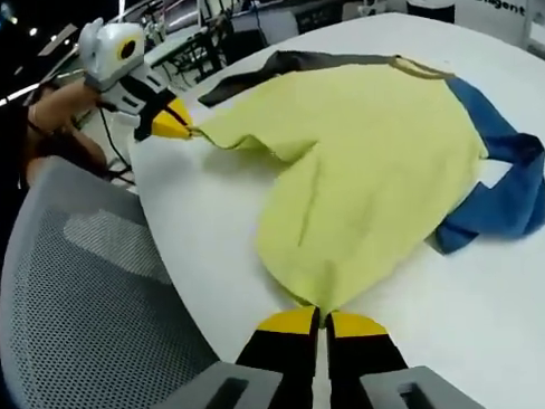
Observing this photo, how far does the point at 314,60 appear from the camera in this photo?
400mm

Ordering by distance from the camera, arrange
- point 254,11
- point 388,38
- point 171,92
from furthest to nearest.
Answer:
point 254,11 → point 388,38 → point 171,92

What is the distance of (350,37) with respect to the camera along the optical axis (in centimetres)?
51.8

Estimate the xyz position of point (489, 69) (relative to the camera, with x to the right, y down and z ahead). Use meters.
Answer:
(0.457, -0.306, 0.285)

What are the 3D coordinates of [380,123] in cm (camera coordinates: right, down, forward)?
(12.7, -9.9, 25.1)

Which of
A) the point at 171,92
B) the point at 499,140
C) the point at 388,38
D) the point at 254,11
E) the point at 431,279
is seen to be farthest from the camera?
the point at 254,11

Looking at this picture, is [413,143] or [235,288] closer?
[235,288]

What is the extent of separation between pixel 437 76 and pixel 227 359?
48.2 cm

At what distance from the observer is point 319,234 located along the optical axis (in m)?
0.189

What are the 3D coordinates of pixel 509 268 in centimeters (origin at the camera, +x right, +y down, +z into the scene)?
(18.8, 5.6, 11.3)

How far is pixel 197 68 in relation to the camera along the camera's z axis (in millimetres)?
3234

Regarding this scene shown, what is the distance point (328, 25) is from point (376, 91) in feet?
7.025

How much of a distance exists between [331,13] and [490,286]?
8.080 feet

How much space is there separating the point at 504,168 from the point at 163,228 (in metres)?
0.402

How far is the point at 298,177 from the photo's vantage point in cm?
22.3

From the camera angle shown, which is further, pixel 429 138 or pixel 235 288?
pixel 429 138

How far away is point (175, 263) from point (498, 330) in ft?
0.967

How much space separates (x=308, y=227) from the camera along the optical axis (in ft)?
0.644

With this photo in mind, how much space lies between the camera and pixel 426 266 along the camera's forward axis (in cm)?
14.7

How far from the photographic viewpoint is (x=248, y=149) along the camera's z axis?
0.978ft

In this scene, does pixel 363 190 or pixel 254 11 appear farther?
pixel 254 11

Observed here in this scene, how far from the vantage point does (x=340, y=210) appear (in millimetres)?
198

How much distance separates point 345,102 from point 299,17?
79.14 inches
